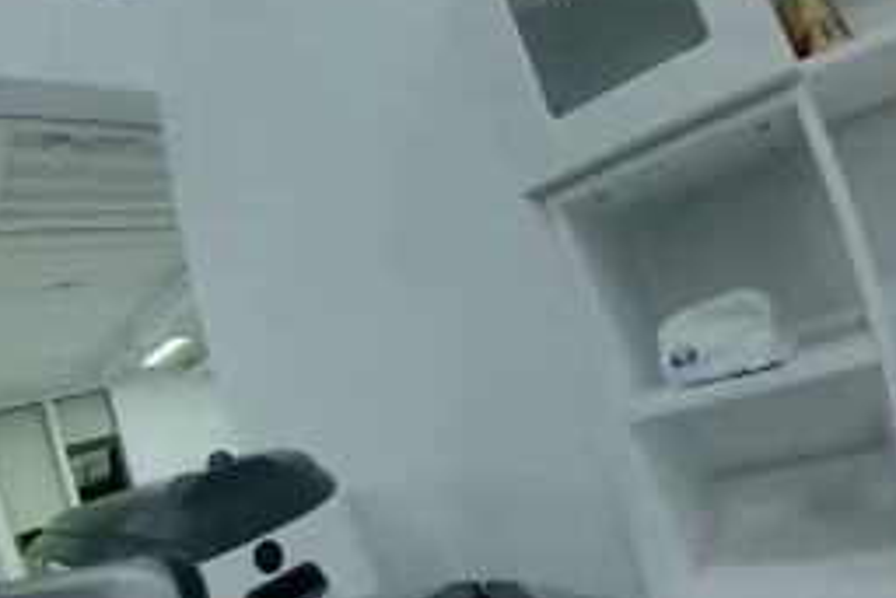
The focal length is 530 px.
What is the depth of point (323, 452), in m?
1.255
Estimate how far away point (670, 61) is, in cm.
45.3
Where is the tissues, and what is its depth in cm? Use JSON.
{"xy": [719, 340], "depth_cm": 50.5}
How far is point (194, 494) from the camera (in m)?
0.733
